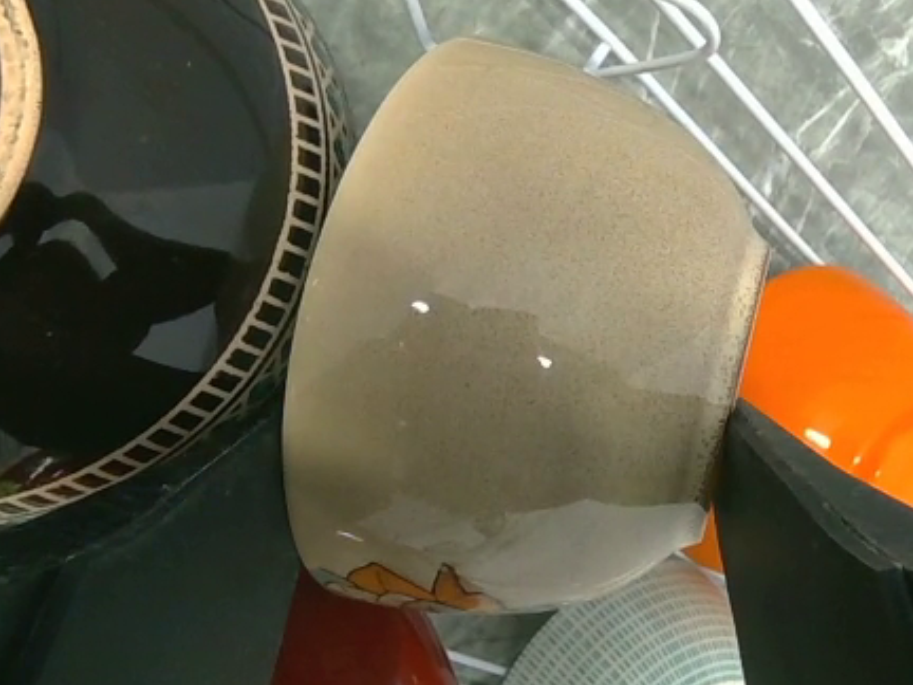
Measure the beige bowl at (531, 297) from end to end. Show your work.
Actual size ≈ 8.4 cm
Edge pixels: (457, 607), (583, 74)
Size in the image = √((583 − 457)² + (607 − 74)²) = 548 px
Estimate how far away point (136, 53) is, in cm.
9.8
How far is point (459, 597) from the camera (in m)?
0.126
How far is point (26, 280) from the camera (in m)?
0.092
